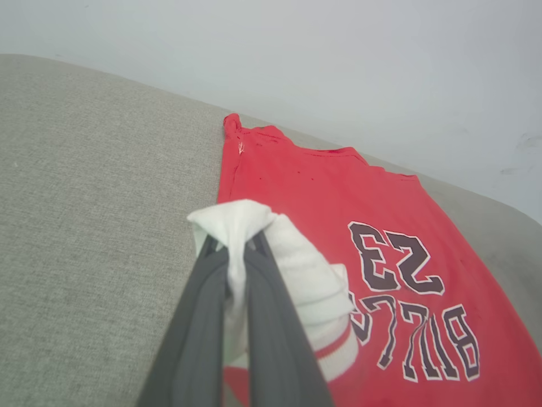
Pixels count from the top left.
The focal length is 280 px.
(1) How far does the spot at pixel (175, 79) lie from the point of view of this shot? Give it in cm. Roughly is fine. Number only.
Solution: 56
(2) Depth to the white cloth at (237, 225), please. Give it in cm. Roughly is fine. Number only.
Solution: 8
(3) I need to know: is the spot at pixel (43, 205) nearer the camera than the garment at (262, 169) is?
Solution: Yes
(4) is the spot at pixel (363, 349) closer than 14 centimetres to the camera
Solution: No
(5) What depth does the camera see the spot at pixel (483, 278) at? Give it in cm. Roughly is fine. Number only.
Solution: 33
(6) Tell me how far into the scene the spot at pixel (90, 238) sits, measured from the camera. Give it in cm. Roughly is fine. Number only.
Solution: 19
(7) Camera distance of the spot at pixel (99, 225)? Give it in cm. Roughly is fine. Number only.
Solution: 20
(8) In three-dimensional space, how far apart are the garment at (262, 169) and the white cloth at (237, 225)? Give it in cm. Roughly is fine. Number only.
Solution: 25
